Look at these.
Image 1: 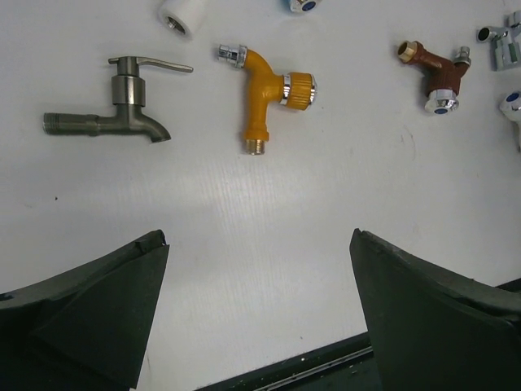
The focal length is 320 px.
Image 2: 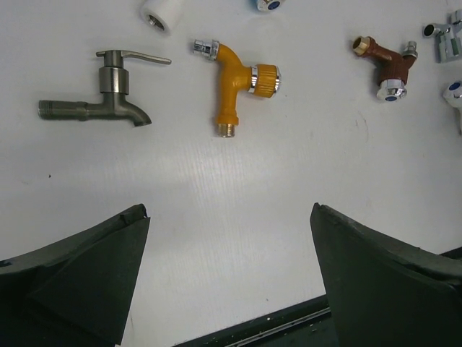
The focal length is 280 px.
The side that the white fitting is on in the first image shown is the left.
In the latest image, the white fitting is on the left.
